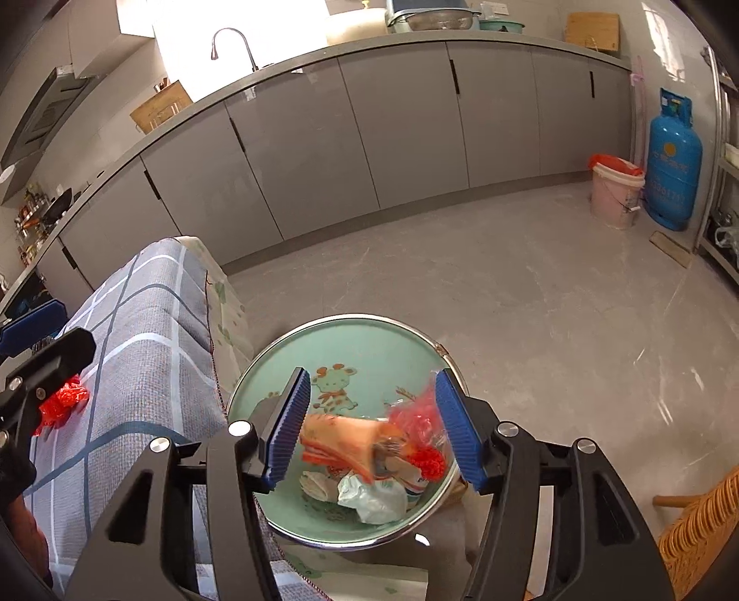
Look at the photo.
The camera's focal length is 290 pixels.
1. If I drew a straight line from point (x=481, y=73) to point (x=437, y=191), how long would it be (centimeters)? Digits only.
55.8
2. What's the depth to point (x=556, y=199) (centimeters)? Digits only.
105.3
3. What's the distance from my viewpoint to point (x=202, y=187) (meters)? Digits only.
0.920
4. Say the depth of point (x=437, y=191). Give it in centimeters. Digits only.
111.0
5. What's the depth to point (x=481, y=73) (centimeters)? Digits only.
76.4
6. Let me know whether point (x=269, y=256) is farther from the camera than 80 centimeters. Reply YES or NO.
YES
